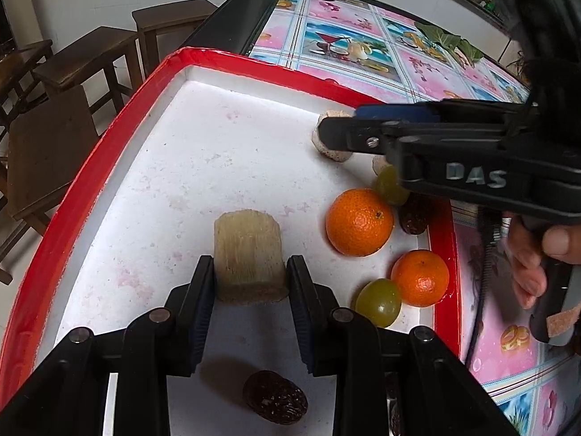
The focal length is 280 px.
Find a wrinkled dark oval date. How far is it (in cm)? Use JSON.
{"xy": [273, 396], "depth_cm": 8.7}
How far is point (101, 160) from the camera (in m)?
0.13
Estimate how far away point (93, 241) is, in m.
0.13
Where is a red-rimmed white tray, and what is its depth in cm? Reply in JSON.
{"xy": [213, 134], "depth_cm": 17.8}
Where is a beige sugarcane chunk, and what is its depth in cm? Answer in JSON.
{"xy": [248, 239], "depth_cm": 11.3}
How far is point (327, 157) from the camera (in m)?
0.18
